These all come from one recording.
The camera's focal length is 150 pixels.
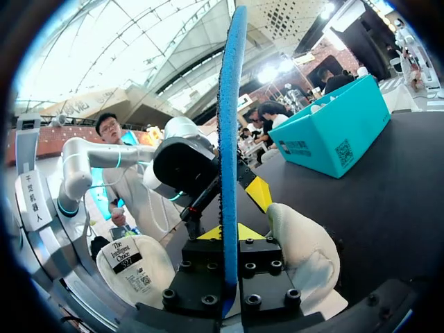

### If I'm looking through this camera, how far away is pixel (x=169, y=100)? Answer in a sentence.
It's roughly 5.57 metres from the lens.

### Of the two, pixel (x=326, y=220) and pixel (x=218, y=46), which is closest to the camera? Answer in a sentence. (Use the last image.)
It looks like pixel (x=326, y=220) is nearer.

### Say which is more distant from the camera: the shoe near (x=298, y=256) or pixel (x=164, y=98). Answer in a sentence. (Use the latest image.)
Pixel (x=164, y=98), it's more distant.

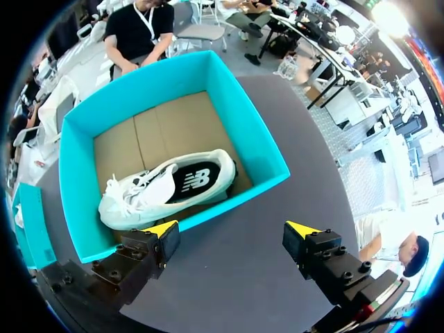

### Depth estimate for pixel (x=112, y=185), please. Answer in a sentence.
It's roughly 0.19 metres from the lens.

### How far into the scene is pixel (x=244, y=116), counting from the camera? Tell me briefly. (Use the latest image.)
Roughly 0.24 metres from the viewpoint.

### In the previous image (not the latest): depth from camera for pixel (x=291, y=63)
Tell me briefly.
4.62 metres from the camera.

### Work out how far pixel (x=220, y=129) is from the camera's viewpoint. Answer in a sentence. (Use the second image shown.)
It's about 0.34 metres away.

